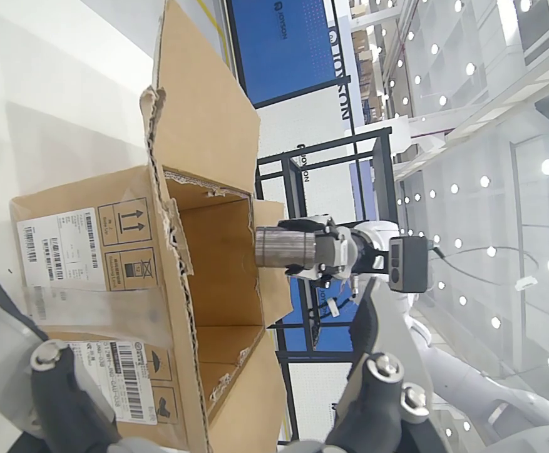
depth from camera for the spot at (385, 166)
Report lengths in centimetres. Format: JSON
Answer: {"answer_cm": 112.2}
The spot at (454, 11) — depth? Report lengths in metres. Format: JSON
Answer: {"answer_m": 4.645}
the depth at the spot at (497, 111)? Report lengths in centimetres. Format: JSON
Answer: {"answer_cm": 448.7}
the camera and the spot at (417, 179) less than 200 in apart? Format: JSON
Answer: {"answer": false}
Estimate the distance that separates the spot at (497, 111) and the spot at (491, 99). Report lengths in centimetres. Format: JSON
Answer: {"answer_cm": 18.6}
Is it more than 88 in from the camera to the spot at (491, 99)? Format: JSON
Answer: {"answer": true}
